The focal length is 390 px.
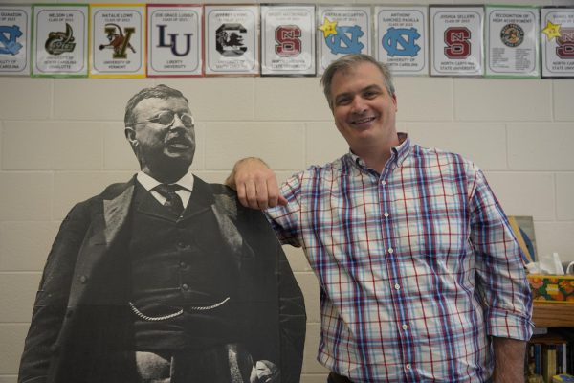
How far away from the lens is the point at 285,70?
1.67 metres

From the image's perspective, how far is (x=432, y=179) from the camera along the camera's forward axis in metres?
1.11

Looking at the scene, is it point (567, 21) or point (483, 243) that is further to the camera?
point (567, 21)

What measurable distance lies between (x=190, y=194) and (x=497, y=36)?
5.05ft

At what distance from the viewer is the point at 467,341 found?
3.42 ft

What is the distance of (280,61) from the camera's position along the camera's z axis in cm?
167

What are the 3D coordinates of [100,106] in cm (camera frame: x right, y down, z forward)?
(-80, -36, 166)

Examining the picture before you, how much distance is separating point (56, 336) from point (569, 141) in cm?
207

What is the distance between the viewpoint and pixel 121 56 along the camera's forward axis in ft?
5.45

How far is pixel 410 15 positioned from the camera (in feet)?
5.57

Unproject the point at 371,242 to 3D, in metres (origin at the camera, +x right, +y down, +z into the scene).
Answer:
(0.24, 0.14, 1.08)

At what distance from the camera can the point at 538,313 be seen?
54.6 inches

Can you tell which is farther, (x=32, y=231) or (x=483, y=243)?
(x=32, y=231)

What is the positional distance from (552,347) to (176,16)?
6.80ft

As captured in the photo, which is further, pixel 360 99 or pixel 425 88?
pixel 425 88

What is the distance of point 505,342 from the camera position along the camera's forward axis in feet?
3.54

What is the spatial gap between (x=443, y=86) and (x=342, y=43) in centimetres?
49

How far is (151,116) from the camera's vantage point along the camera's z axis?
112 centimetres

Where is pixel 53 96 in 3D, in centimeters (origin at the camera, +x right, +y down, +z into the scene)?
(-101, -41, 166)

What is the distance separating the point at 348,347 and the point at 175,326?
1.54 ft

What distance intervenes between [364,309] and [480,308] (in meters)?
0.36
